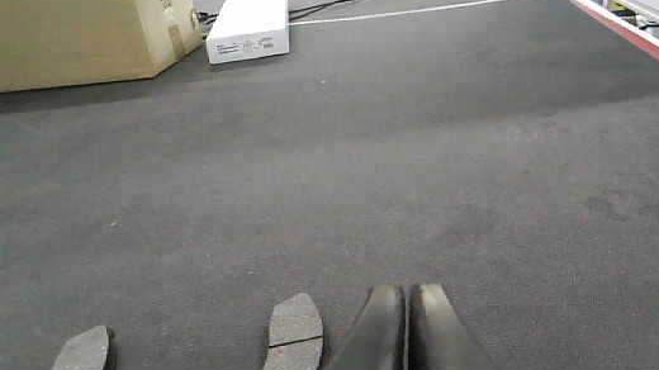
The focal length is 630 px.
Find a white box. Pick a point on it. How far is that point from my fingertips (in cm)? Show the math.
Where the fingertips would meet: at (403, 330), depth: about 12.0 cm
White box: at (249, 29), depth: about 112.5 cm
Ahead = object depth - fingertip depth = 112.5 - 12.0 = 100.5 cm
Right of the fingertips: about -27.5 cm
Down from the fingertips: about -28.7 cm
Straight-line distance = sqrt(ahead^2 + right^2 + down^2) = sqrt(100.5^2 + (-27.5)^2 + (-28.7)^2) = 108.1 cm
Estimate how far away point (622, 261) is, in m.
0.436
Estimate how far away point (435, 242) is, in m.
0.485
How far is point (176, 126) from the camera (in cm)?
81.8
